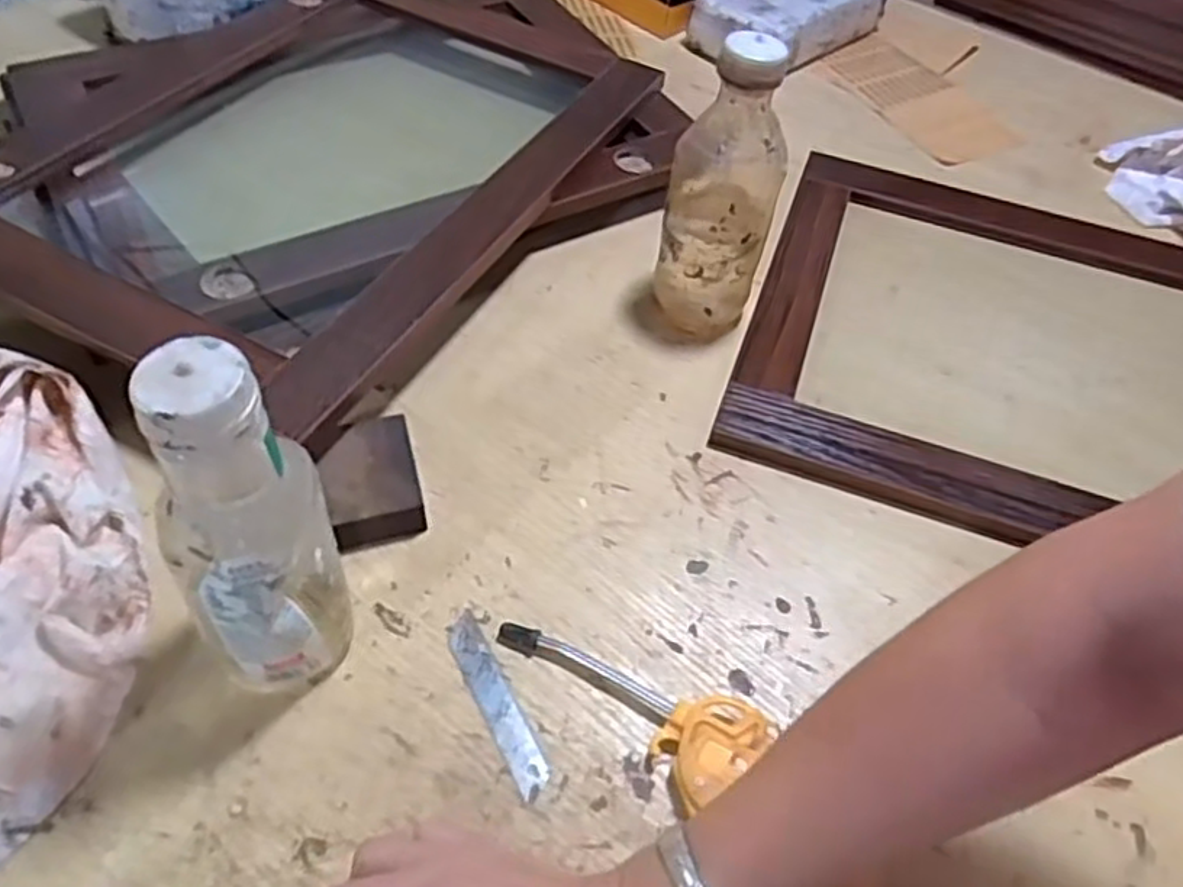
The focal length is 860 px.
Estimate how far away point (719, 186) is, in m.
0.542
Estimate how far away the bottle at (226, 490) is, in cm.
37.6
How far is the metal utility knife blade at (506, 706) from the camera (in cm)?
43.6
